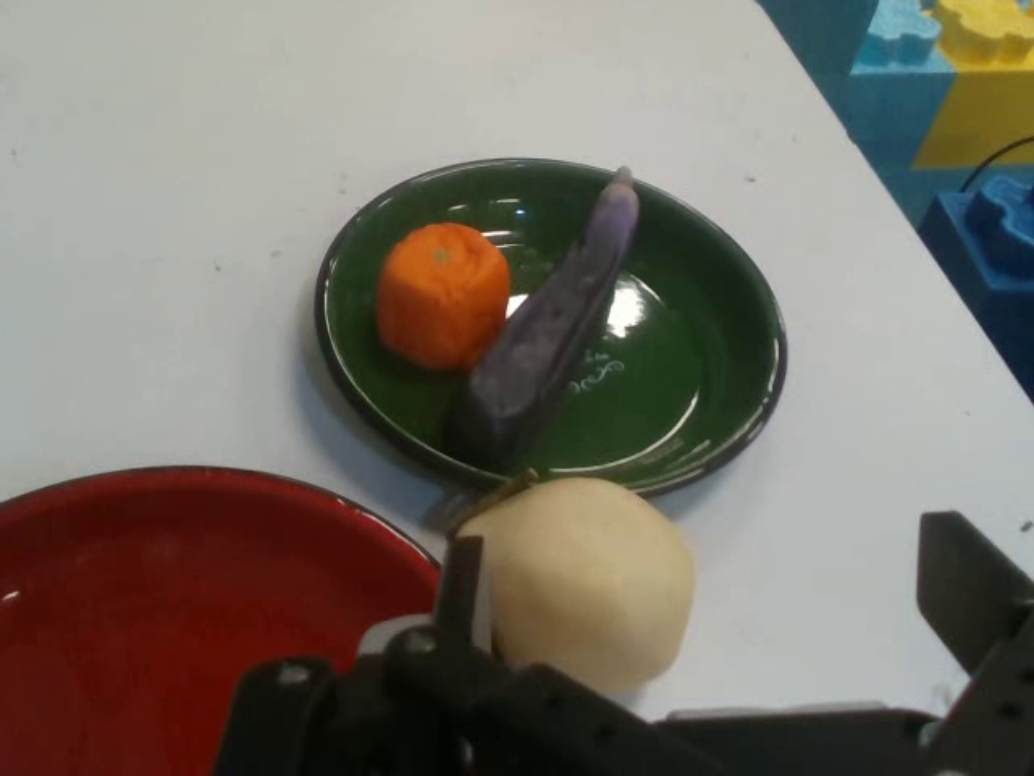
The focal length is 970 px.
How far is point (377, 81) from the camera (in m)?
0.623
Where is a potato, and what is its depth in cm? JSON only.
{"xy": [585, 577], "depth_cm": 33.5}
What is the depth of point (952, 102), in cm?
126.8
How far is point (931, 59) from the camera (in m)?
1.222
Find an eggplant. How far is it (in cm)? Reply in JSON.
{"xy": [542, 337], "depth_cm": 43.9}
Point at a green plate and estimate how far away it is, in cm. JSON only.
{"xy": [711, 424], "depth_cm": 46.0}
